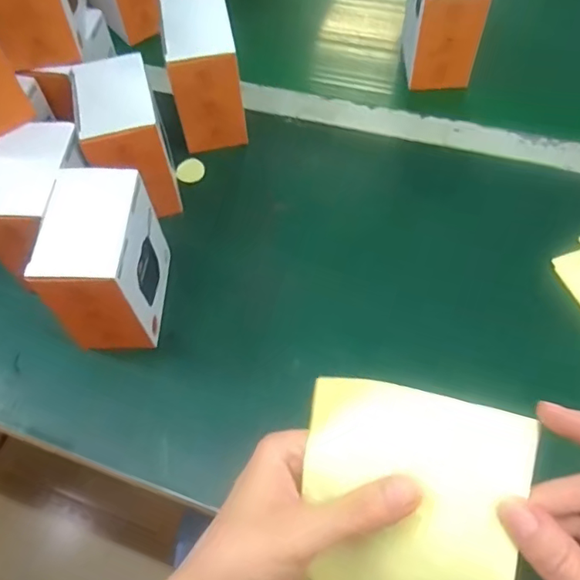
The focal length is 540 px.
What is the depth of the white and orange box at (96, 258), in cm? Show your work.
Opposite edges: (96, 168), (96, 350)
Physical size ≈ 14.5 cm
Size in the image = 350 - 168 = 182 px
Depth = focal length · physical size / size in the image = 540 · 14.5 / 182 = 43.0 cm
